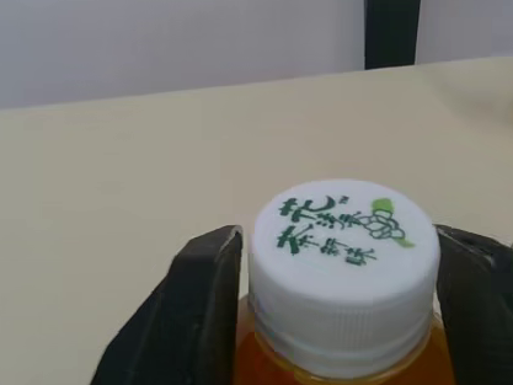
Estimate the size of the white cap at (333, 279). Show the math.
Real size ≈ 3.0 cm
Edges: (250, 279), (436, 279)
Apparent size = 436 - 250 = 186 px
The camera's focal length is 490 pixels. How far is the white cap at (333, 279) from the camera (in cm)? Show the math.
Depth = focal length × real size / apparent size = 490 × 3.0 / 186 = 7.9 cm
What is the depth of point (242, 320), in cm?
9.2
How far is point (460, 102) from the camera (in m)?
0.437
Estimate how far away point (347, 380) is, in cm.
7.9
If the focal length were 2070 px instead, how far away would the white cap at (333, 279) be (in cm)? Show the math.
Depth = focal length × real size / apparent size = 2070 × 3.0 / 186 = 33.4 cm
